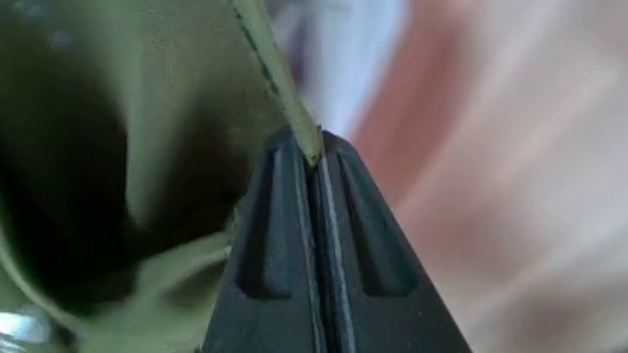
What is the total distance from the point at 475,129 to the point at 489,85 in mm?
71

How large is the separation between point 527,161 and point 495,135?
5.1cm

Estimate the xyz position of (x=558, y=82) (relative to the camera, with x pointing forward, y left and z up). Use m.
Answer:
(0.546, -0.259, 0.100)

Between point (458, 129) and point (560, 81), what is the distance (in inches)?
5.55

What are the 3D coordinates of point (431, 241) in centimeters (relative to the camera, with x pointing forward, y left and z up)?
(85.3, -19.5, -11.0)

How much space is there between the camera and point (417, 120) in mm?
685

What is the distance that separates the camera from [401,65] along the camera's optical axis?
2.099 ft

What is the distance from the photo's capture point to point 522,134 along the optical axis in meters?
0.615

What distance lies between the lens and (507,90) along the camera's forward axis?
582 mm

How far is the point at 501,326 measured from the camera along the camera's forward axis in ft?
3.020

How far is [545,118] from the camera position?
585 mm

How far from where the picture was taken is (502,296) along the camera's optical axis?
2.809 feet

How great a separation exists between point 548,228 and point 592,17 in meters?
0.312

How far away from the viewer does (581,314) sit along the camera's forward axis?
0.791 metres

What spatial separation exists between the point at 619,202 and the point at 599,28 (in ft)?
0.753

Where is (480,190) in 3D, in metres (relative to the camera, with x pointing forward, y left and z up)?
(0.713, -0.230, -0.019)

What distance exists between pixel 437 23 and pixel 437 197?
11.54 inches

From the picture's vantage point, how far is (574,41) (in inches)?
20.00

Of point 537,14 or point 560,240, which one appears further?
point 560,240
